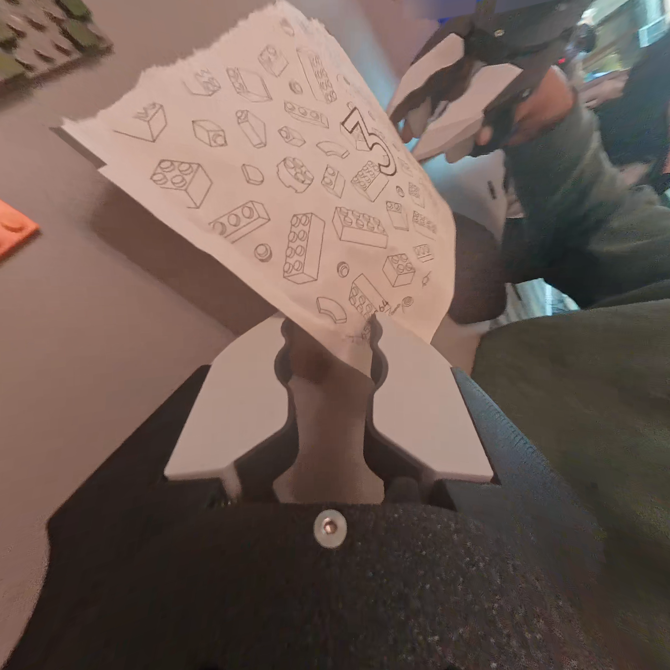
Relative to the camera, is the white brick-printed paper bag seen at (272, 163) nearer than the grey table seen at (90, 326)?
No
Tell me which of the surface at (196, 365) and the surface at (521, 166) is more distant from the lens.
surface at (521, 166)
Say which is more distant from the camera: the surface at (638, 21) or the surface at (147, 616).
surface at (638, 21)
